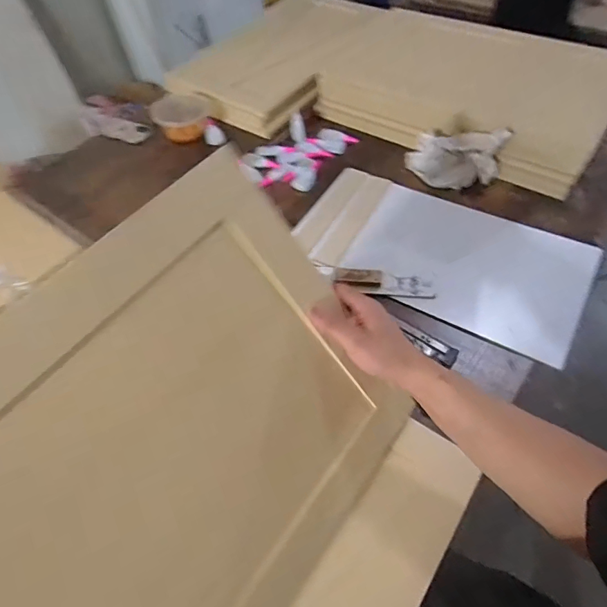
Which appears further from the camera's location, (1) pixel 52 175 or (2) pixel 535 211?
(1) pixel 52 175

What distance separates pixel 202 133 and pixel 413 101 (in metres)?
0.596

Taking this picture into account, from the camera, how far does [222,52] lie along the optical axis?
4.792 feet

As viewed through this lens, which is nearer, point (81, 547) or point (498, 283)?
point (81, 547)

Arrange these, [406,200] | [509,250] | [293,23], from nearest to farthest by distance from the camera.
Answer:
[509,250] → [406,200] → [293,23]

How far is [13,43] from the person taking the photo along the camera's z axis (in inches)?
79.50

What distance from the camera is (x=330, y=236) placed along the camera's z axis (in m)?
0.890

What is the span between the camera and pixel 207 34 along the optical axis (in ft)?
6.945

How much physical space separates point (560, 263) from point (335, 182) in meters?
0.520

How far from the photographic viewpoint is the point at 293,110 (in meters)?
1.037

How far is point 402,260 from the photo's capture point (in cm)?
80.1

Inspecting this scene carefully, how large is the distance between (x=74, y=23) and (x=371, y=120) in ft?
6.406

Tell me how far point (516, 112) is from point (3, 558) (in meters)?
1.156

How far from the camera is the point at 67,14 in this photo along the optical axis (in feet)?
6.834

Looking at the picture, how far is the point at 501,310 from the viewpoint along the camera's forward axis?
74.4 centimetres

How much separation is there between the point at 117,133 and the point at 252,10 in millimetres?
1557

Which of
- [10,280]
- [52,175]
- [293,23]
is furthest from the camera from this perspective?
[293,23]

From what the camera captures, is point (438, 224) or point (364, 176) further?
point (364, 176)

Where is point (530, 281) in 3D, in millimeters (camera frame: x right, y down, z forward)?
(397, -39, 720)

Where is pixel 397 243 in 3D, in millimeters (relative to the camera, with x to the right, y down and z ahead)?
(183, -117, 804)

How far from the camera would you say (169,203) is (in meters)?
0.379

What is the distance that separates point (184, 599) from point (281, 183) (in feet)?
2.671

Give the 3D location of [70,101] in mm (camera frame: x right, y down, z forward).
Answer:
(-1263, -1091, 2227)
